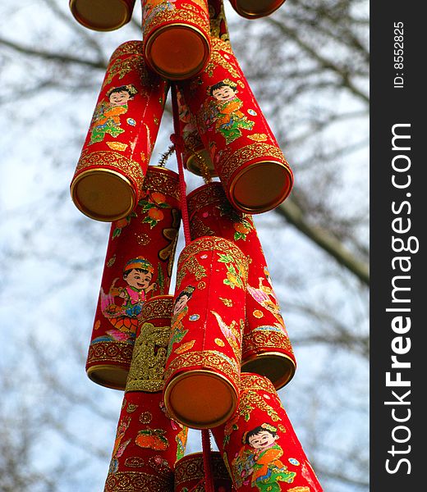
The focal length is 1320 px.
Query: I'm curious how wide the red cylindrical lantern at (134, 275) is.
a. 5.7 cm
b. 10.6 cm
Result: a
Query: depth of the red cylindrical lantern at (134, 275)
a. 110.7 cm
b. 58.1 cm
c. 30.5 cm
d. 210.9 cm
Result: a
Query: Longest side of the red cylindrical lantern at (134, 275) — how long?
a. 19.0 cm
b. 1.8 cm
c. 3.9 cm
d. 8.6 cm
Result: a
